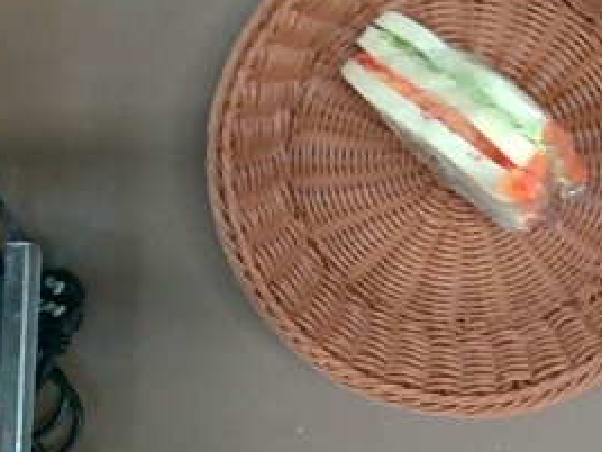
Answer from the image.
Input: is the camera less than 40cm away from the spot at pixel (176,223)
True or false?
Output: false
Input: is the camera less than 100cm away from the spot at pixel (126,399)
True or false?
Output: true
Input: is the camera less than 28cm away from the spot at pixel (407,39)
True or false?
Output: false
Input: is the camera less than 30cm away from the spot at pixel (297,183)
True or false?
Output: false
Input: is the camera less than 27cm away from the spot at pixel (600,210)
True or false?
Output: false
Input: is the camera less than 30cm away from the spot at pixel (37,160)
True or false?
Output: false
